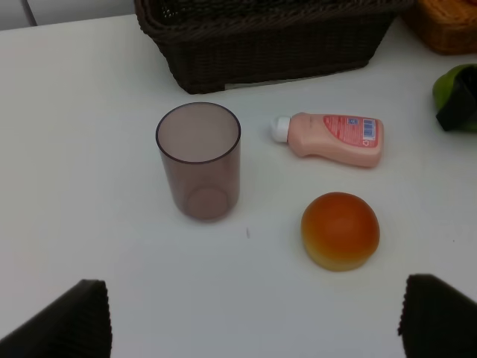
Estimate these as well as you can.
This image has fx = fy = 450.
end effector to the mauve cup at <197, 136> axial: 27 centimetres
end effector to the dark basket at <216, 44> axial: 38 centimetres
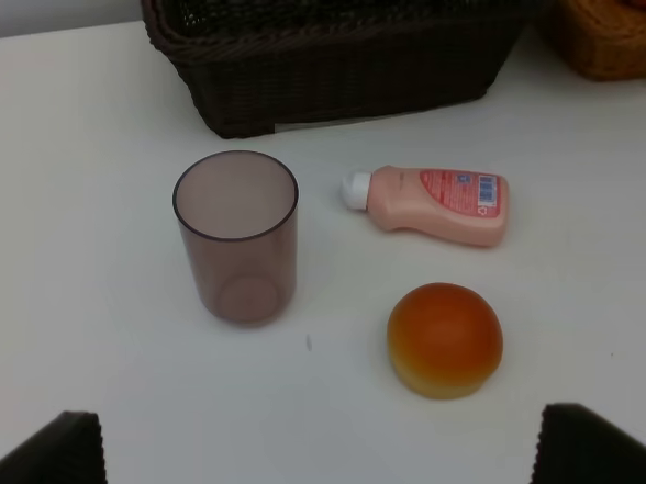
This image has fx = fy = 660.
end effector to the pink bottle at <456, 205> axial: 33 centimetres
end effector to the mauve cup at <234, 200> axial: 27 centimetres
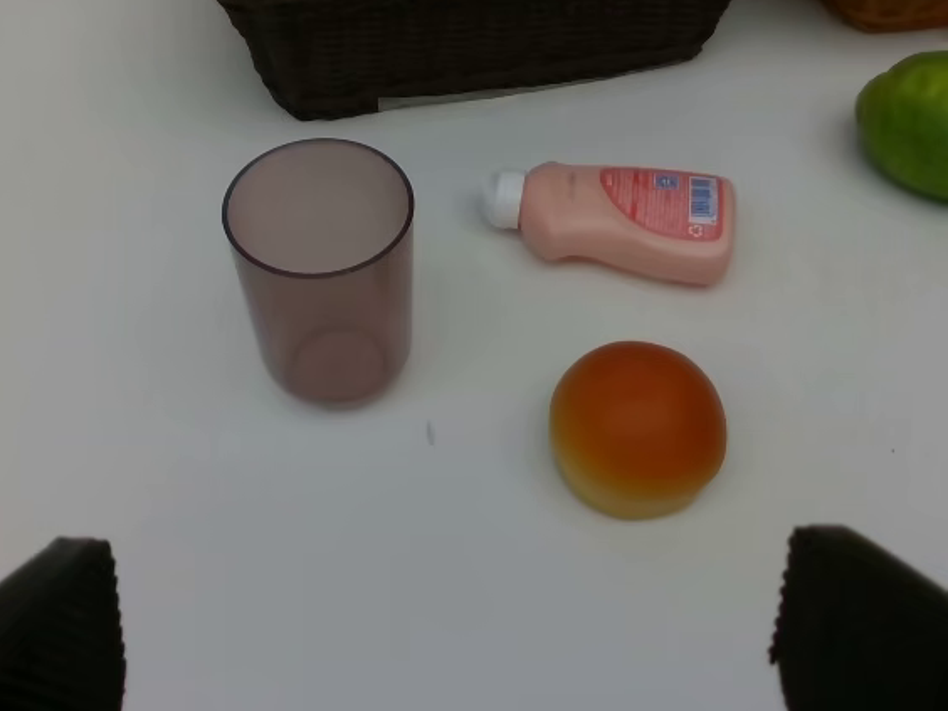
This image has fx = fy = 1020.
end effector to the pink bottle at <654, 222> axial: 33 centimetres
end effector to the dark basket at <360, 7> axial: 38 centimetres
